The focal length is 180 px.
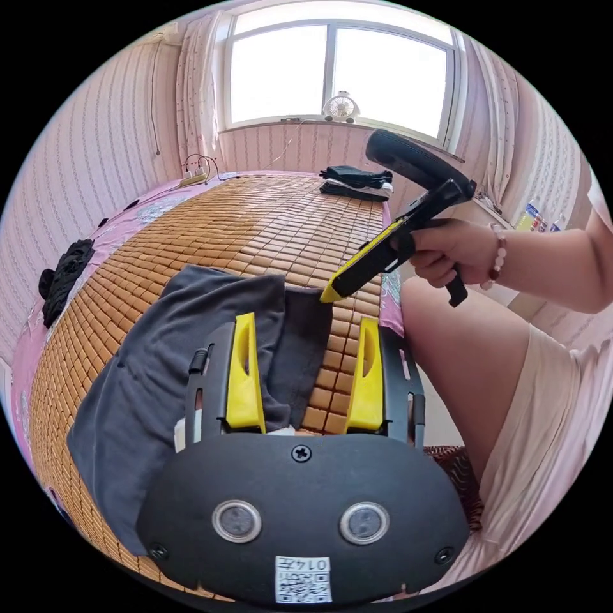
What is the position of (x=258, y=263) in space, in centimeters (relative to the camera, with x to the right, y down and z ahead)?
(-9.5, -8.9, 31.5)

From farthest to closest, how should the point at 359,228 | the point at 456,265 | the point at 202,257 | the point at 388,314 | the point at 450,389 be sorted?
the point at 359,228 > the point at 202,257 > the point at 388,314 > the point at 450,389 > the point at 456,265

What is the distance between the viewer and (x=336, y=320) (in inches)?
9.62

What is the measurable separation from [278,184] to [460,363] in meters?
0.883

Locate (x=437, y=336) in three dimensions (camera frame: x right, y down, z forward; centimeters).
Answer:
(18.4, 3.6, 21.9)

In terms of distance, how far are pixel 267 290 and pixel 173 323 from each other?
15.4 cm

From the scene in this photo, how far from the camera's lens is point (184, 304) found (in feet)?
0.785

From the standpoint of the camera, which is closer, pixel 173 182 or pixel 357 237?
pixel 357 237

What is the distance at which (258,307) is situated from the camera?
242 millimetres

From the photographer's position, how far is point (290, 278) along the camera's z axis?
11.47 inches

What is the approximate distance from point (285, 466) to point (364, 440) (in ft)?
0.083

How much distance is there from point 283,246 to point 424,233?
0.914 ft

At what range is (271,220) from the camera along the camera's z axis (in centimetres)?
42.8

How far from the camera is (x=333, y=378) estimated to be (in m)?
0.194

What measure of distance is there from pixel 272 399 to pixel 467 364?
0.242 metres

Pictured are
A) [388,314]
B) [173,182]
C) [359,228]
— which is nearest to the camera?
[388,314]

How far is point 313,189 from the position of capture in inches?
24.67

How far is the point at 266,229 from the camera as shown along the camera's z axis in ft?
1.303

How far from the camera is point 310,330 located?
0.229m

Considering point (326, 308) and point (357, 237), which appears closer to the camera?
point (326, 308)

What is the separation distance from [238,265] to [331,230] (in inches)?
9.27

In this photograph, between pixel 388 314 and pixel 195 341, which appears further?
pixel 388 314

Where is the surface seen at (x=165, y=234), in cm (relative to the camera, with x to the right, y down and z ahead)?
(-44.4, -23.8, 41.3)
